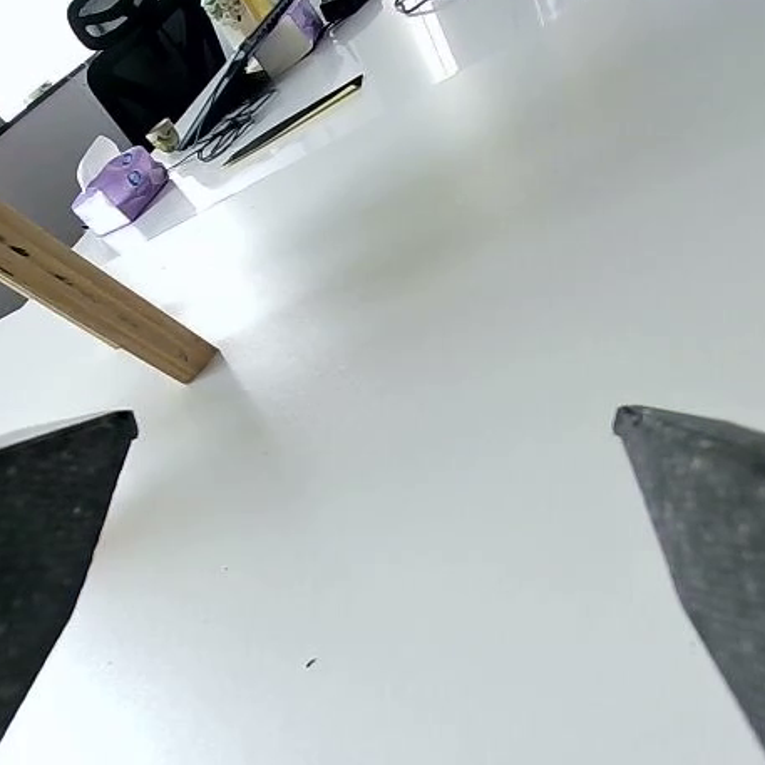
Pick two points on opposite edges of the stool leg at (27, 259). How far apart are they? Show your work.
Real size ~ 3.5 cm
Opposite edges: (9, 286), (46, 232)
Size in the image = sqrt((46 - 9)**2 + (286 - 232)**2) = 65 px
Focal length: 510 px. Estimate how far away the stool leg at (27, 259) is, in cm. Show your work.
Depth = focal length * real size / size in the image = 510 * 3.5 / 65 = 27.5 cm
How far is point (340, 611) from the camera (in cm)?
18.8
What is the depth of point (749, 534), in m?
0.060
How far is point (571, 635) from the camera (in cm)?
14.5
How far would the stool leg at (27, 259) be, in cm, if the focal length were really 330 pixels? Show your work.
Depth = focal length * real size / size in the image = 330 * 3.5 / 65 = 17.8 cm
